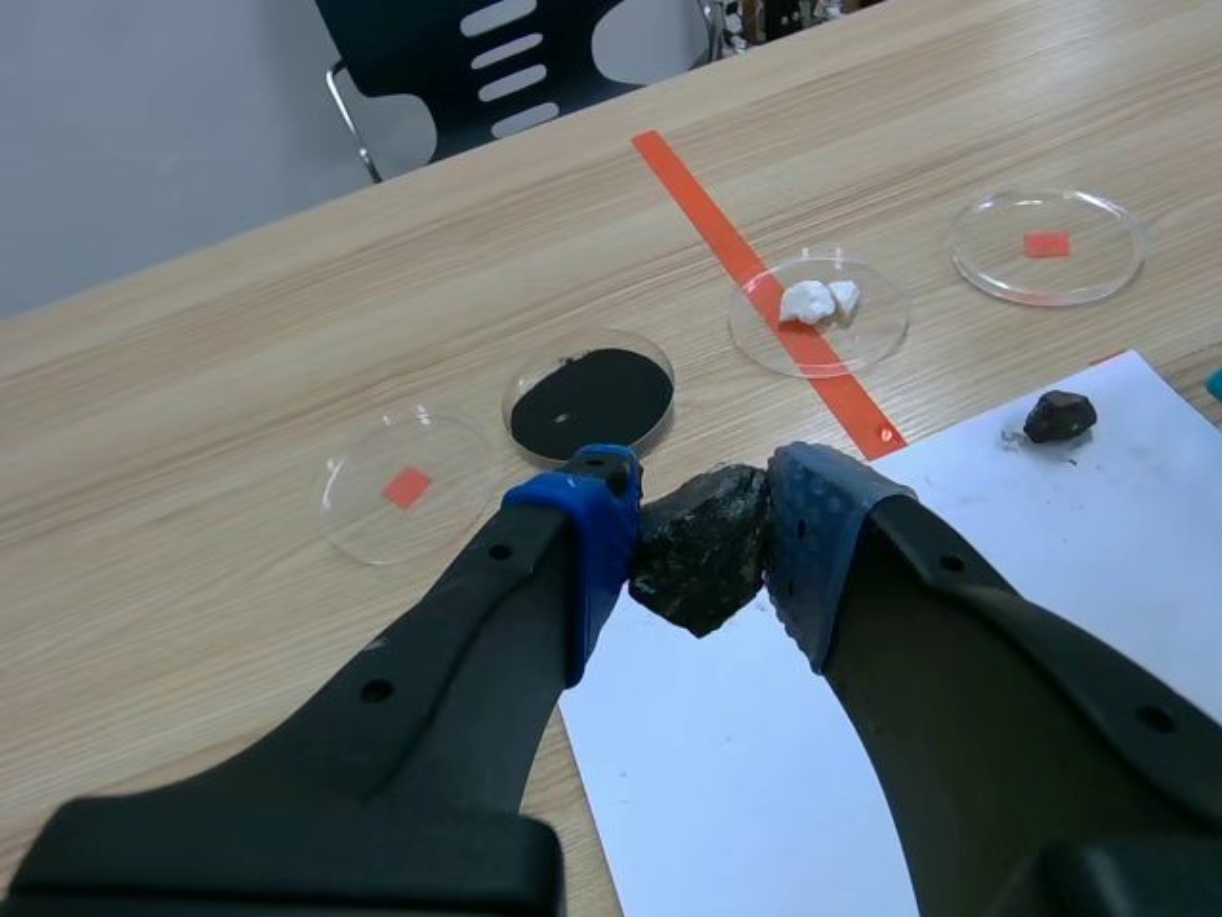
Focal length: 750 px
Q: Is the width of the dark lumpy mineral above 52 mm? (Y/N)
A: N
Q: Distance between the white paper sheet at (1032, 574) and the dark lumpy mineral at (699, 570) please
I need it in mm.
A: Just about 213 mm.
